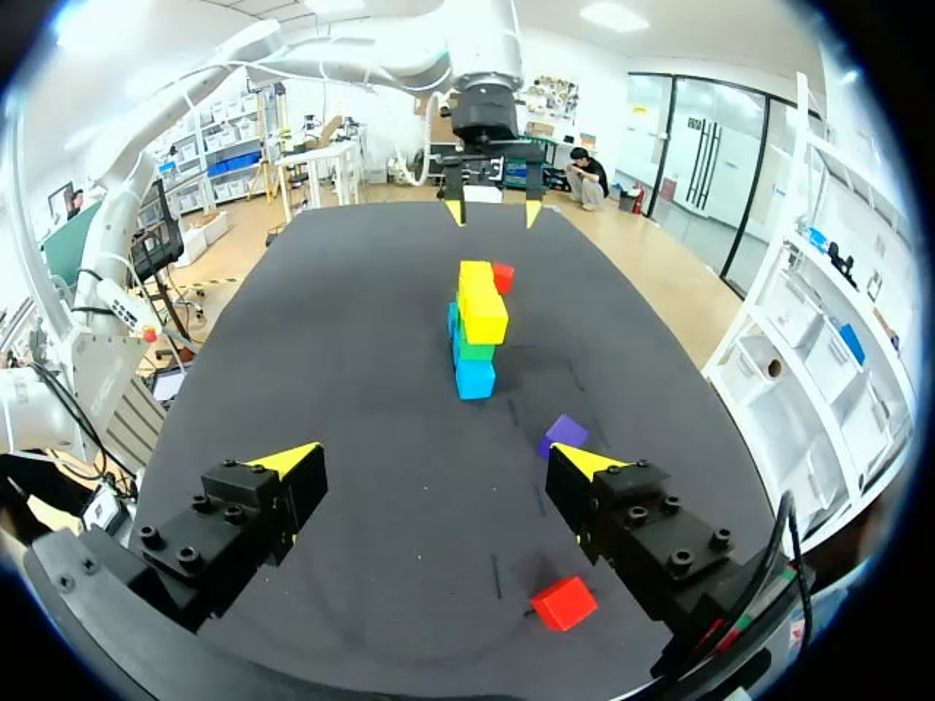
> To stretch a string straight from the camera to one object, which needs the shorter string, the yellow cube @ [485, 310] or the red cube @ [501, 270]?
the yellow cube
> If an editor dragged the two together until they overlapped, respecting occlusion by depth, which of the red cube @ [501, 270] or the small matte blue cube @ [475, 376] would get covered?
the red cube
